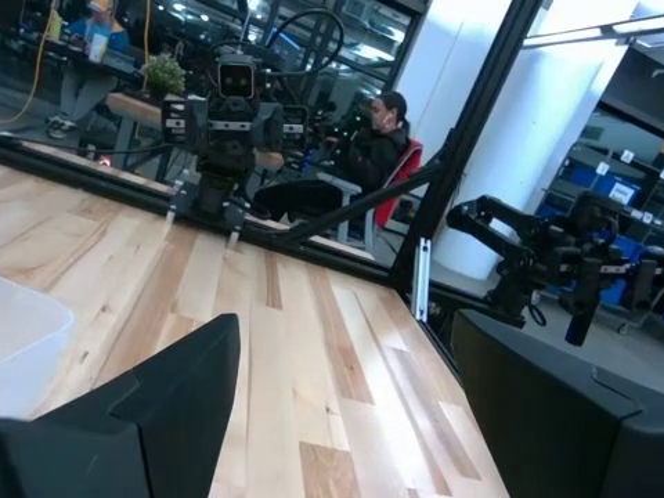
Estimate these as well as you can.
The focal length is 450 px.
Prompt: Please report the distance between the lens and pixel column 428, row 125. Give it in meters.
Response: Measured from the camera, pixel column 428, row 125 is 4.207 m away.

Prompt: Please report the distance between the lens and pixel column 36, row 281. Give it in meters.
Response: Measured from the camera, pixel column 36, row 281 is 0.413 m away.

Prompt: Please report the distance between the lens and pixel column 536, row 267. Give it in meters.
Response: Measured from the camera, pixel column 536, row 267 is 0.826 m away.

